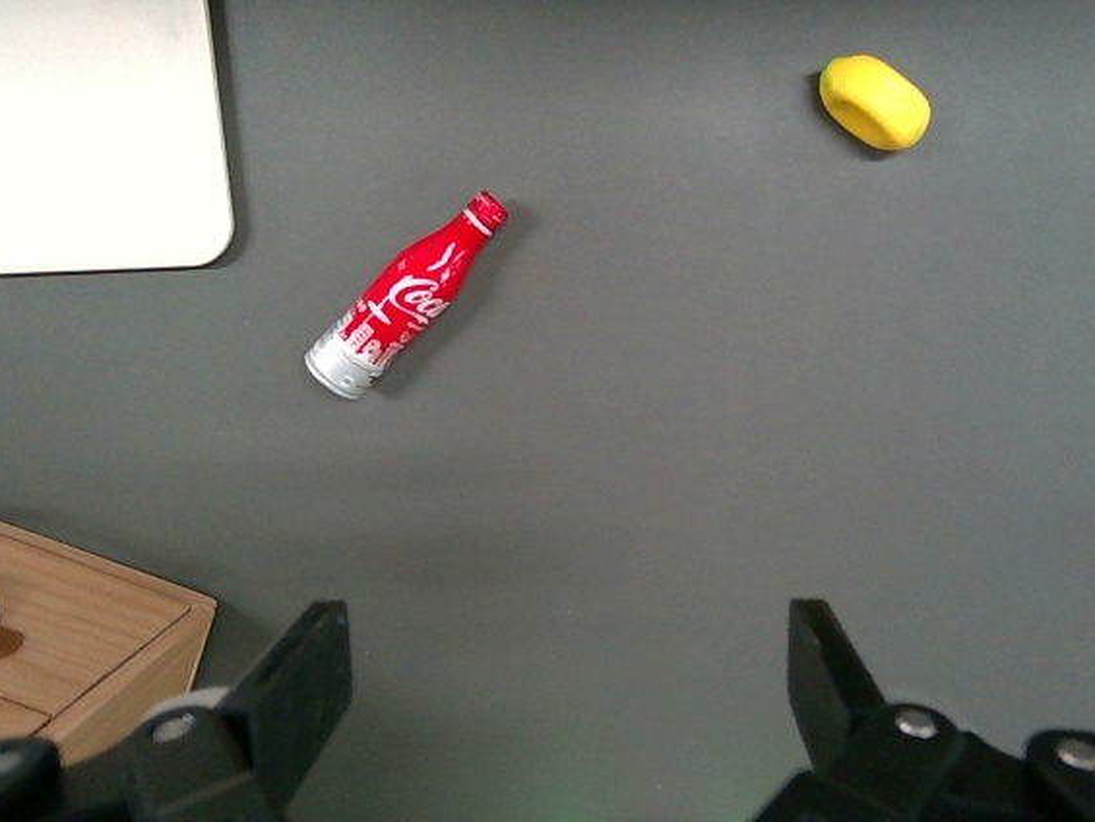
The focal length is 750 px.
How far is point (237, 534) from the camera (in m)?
0.626
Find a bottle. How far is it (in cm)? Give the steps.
Location: (406, 295)
Endpoints: (323, 384), (499, 202)
Size in the image = √((499 - 323)² + (384 - 202)²) = 253 px
Real size ≈ 19.3 cm
Depth = focal length · real size / size in the image = 750 · 19.3 / 253 = 57.2 cm
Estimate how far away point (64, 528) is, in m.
0.624
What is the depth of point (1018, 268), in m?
0.583
